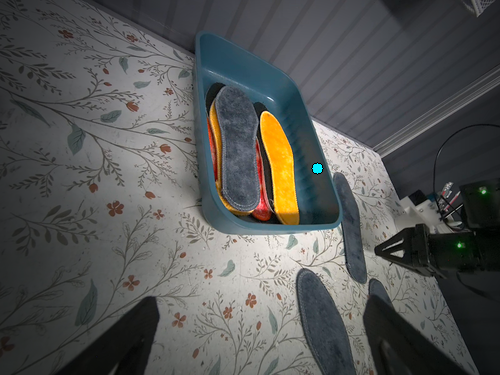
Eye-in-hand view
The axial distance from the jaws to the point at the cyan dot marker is 31.4 centimetres.
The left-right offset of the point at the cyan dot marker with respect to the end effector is 11.0 centimetres to the right.
